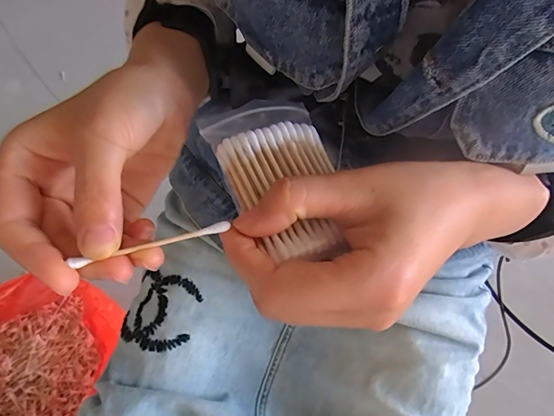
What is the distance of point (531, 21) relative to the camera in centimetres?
15.5

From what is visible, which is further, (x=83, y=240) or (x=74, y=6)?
(x=74, y=6)

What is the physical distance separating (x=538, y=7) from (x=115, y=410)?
0.383 m

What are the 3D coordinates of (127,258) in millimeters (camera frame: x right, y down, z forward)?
(-65, 22, 168)

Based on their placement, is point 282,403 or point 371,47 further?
point 282,403

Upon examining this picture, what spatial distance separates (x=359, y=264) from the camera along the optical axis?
15.0 centimetres

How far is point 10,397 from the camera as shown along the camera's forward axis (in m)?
0.677

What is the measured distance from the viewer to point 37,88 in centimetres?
157.8

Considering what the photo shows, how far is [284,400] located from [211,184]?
0.748 ft

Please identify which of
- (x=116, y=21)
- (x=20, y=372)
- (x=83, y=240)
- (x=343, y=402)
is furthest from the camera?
(x=116, y=21)

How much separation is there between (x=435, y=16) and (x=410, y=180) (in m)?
0.099

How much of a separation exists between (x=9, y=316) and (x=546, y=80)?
0.917m

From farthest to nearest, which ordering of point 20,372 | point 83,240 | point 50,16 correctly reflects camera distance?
1. point 50,16
2. point 20,372
3. point 83,240

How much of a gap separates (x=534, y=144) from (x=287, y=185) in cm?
13.2

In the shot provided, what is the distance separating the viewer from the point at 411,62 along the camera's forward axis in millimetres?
235

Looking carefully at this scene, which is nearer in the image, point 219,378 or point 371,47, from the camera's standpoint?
point 371,47

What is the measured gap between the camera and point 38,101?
160.2cm

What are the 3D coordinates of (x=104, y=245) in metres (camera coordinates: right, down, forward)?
(-0.073, 0.016, 0.164)

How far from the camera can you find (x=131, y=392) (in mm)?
330

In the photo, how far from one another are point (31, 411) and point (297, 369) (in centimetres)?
56.0

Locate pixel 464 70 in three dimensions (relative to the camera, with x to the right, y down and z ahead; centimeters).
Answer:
(8.4, -6.2, 17.4)

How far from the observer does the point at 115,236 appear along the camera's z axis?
0.168 m

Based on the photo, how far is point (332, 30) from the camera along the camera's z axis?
0.209 m
